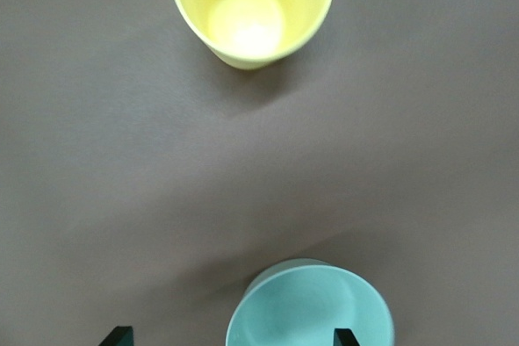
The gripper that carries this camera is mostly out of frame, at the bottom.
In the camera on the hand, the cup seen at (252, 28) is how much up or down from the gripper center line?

Up 17.6cm

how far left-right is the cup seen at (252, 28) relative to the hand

Right 0.7cm

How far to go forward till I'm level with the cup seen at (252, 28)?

8.1cm

